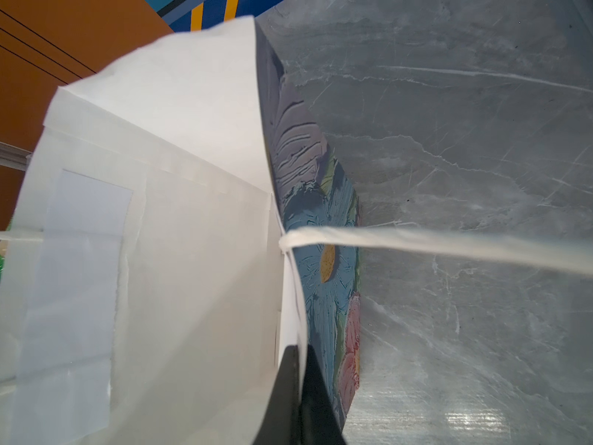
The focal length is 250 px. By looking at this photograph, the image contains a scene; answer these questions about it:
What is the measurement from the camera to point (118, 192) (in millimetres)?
136

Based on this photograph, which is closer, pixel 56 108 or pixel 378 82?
pixel 56 108

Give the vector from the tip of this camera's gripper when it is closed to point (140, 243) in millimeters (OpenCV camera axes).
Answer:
(-88, -37, 47)

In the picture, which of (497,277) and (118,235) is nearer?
(118,235)

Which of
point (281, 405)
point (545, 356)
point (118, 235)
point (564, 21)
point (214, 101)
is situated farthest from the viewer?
point (564, 21)

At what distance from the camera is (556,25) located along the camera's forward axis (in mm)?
274

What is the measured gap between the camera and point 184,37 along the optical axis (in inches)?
3.39

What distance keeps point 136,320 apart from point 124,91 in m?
0.109

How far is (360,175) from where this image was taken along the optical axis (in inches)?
13.13

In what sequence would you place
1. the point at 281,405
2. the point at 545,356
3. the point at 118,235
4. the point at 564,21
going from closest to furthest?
the point at 281,405 → the point at 118,235 → the point at 545,356 → the point at 564,21

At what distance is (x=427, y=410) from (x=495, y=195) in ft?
0.755

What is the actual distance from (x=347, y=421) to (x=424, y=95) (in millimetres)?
387

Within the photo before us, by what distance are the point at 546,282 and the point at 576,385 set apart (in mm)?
86

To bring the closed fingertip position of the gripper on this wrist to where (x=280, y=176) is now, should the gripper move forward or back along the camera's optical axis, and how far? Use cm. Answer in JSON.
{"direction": "back", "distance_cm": 2.1}

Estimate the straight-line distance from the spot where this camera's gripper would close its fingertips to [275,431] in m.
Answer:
0.035

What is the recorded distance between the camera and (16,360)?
113 mm

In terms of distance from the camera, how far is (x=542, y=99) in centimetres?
26.9

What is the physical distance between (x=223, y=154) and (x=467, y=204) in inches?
10.72

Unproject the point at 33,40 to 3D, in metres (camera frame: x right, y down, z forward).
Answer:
(-0.475, -0.310, 0.447)

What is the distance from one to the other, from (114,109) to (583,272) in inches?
15.60

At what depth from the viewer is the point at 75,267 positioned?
127mm

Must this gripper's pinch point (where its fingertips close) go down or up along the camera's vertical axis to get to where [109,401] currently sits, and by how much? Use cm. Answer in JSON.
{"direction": "down", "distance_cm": 3.5}

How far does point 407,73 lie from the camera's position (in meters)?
0.331

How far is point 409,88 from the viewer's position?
32.6cm

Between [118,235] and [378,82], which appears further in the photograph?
[378,82]

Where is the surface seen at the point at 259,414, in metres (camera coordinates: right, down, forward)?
(-0.021, 0.105, 0.150)

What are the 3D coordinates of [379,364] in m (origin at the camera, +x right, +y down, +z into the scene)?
(0.096, 0.153, 0.293)
